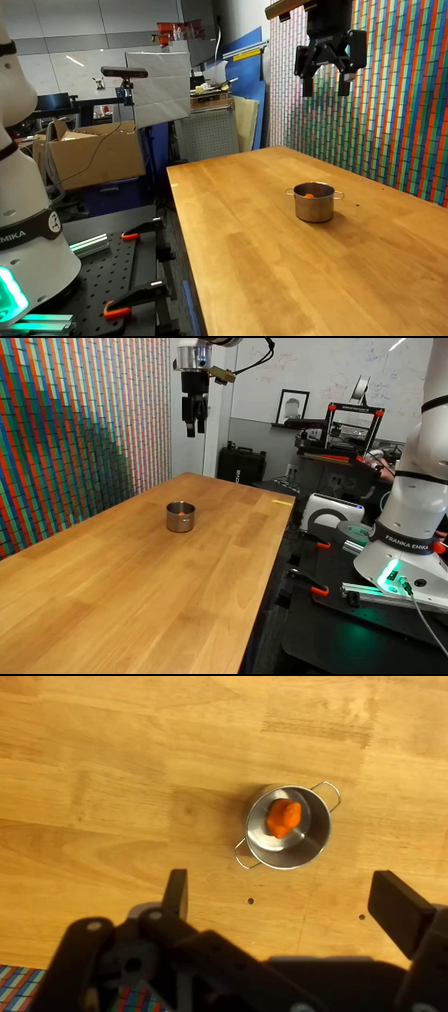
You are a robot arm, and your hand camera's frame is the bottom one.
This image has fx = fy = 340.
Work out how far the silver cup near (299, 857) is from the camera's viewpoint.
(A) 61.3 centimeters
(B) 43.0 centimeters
B

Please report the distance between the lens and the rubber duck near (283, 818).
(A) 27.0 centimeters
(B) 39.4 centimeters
B

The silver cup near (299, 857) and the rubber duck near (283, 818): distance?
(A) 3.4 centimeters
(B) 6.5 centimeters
B

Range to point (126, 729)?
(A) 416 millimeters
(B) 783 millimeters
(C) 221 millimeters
A

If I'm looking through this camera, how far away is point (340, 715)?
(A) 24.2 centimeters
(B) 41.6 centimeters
B

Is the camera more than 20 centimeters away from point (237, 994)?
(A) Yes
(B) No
B

